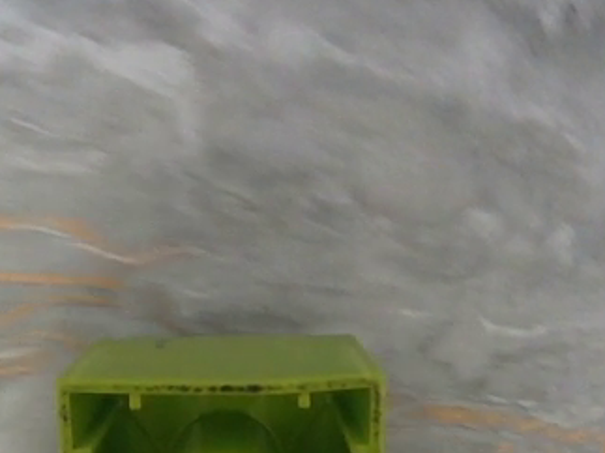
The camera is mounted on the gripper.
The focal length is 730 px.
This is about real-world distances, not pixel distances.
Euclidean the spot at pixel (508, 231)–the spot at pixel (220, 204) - 0.041 m
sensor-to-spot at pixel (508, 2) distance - 0.107 m
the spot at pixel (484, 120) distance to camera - 0.107 m
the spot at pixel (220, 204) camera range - 0.105 m
